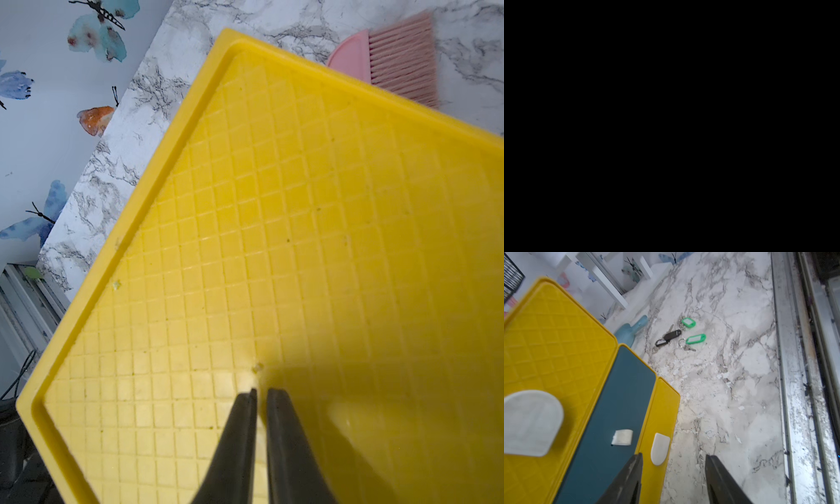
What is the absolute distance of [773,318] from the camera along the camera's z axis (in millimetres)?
243

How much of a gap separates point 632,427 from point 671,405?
8.4 centimetres

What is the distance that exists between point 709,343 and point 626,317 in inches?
14.77

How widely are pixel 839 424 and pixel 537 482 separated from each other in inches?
11.12

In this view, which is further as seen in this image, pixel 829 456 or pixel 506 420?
pixel 829 456

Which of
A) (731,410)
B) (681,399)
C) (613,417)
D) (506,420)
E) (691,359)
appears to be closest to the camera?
(506,420)

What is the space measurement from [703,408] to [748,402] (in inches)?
2.64

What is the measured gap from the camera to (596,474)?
0.422ft

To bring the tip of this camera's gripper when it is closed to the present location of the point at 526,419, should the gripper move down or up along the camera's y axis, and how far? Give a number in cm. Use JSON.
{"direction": "up", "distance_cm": 2.7}

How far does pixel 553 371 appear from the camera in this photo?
0.105 metres

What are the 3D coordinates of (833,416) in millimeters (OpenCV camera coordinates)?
(185, 41, 160)

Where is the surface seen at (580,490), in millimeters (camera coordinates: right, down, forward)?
(-76, 88, 117)

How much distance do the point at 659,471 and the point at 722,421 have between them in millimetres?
113

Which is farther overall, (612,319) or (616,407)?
(612,319)

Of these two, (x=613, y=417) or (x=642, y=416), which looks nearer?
(x=613, y=417)

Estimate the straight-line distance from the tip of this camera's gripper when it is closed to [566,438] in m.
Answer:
0.084

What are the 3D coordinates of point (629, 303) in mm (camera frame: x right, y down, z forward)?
(-169, -284, 578)

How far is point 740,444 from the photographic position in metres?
0.184

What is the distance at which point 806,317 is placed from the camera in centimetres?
21.9

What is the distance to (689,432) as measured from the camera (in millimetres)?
225

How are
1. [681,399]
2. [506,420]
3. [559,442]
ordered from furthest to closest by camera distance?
[681,399] > [559,442] > [506,420]

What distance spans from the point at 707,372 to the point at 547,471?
0.233 m

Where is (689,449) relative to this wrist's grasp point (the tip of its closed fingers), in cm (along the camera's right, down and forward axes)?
(2.7, 5.0, 11.9)

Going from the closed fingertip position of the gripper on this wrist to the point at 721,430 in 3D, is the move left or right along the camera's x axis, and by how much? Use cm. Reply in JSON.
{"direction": "right", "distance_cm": 7.2}

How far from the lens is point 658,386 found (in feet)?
0.674

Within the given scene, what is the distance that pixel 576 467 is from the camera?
115mm

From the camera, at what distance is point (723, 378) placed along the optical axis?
238 millimetres
